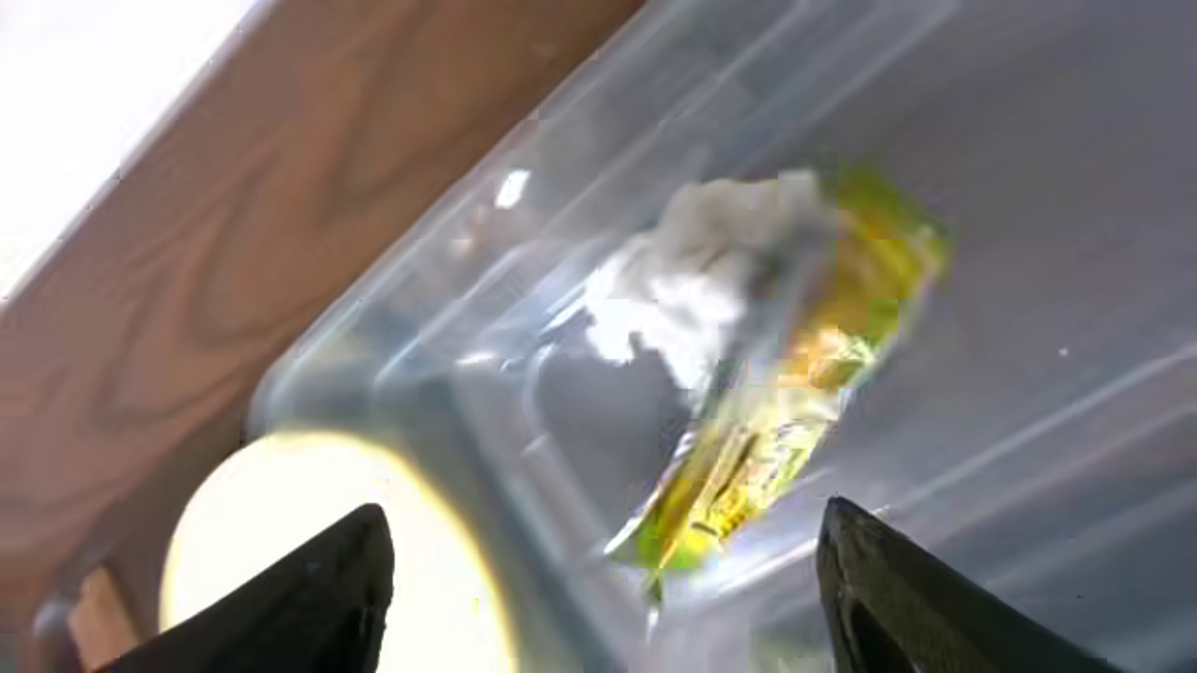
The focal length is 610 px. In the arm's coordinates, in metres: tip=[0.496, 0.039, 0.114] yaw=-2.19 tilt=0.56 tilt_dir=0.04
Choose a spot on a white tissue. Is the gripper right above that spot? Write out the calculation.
White tissue: pixel (702, 281)
Spot straight below the gripper: (703, 455)
Error right in the picture ≈ 0.001 m
Error up in the picture ≈ 0.050 m
Picture right, in the arm's axes = (cos(yaw), sin(yaw)) = (cos(-2.19), sin(-2.19)) = (-0.580, -0.814)
Picture up, in the arm's axes = (-sin(yaw), cos(yaw)) = (0.814, -0.580)
Move = error right × picture right + error up × picture up = 0.001 × (-0.580, -0.814) + 0.050 × (0.814, -0.580) = (0.040, -0.030) m
Target = tip + move = (0.496, 0.039) + (0.040, -0.030) = (0.536, 0.009) m
Distance to move = √(0.040² + (-0.030)²) = 0.050 m
Lined up (within 0.02 m)? 0.050 ≥ 0.02, so no
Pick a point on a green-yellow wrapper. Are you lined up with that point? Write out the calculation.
Green-yellow wrapper: pixel (784, 440)
Spot straight below the gripper: (703, 455)
Error right in the picture ≈ 0.022 m
Error up in the picture ≈ 0.005 m
Picture right, in the arm's axes = (cos(yaw), sin(yaw)) = (cos(-2.19), sin(-2.19)) = (-0.580, -0.814)
Picture up, in the arm's axes = (-sin(yaw), cos(yaw)) = (0.814, -0.580)
Move = error right × picture right + error up × picture up = 0.022 × (-0.580, -0.814) + 0.005 × (0.814, -0.580) = (-0.009, -0.021) m
Target = tip + move = (0.496, 0.039) + (-0.009, -0.021) = (0.487, 0.018) m
Distance to move = √((-0.009)² + (-0.021)²) = 0.023 m
Lined up (within 0.02 m)? 0.023 ≥ 0.02, so no
